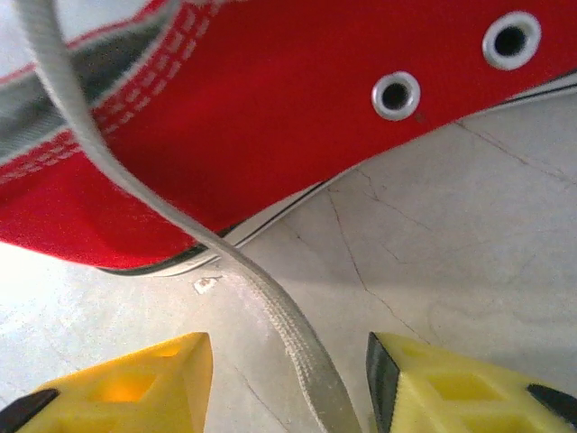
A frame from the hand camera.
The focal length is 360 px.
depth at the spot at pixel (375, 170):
10.1cm
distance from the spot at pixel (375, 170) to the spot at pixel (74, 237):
7.9cm
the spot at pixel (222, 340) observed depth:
11.8cm
